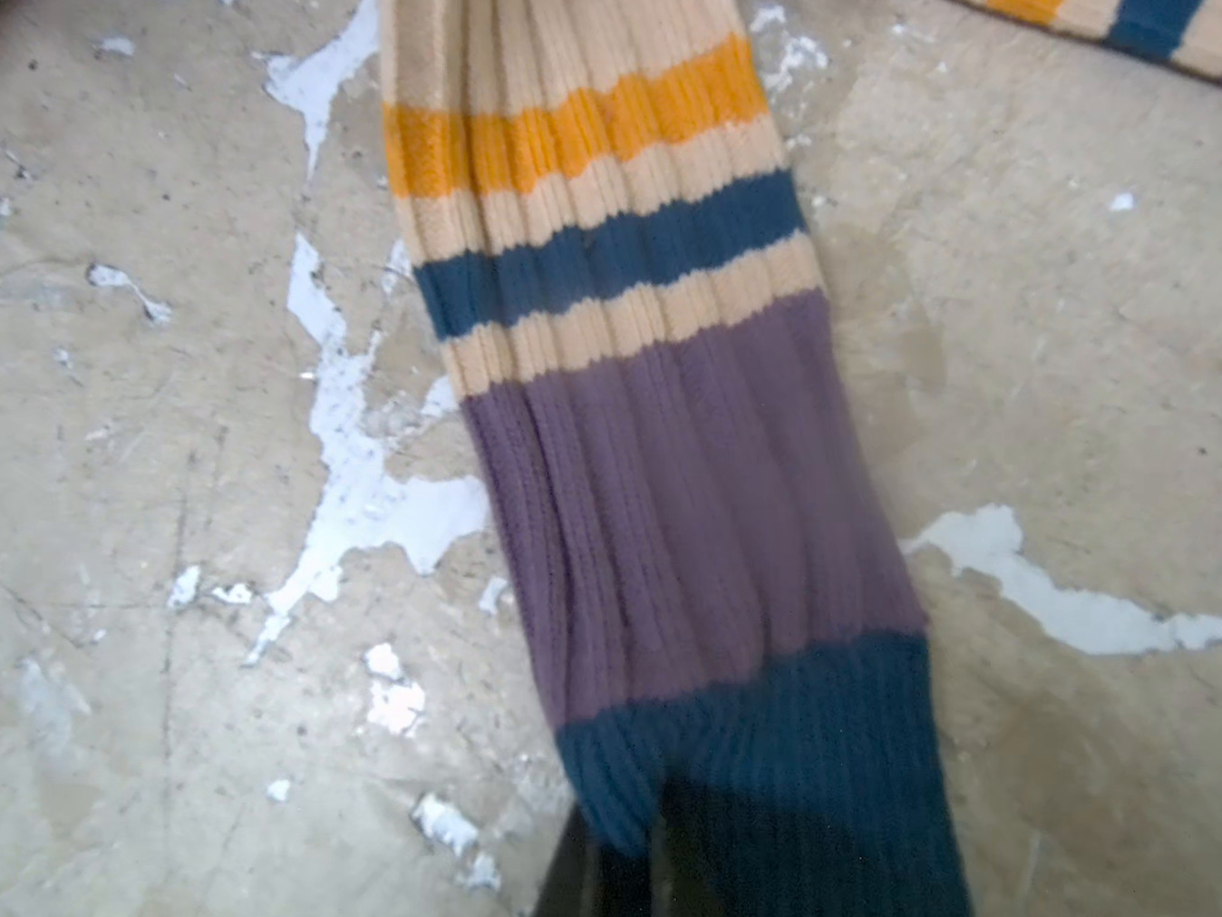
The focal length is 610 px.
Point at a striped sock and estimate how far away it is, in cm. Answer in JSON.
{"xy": [600, 216], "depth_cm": 10.6}
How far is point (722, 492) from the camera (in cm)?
9.9
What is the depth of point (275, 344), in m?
0.111
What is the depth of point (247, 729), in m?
0.102
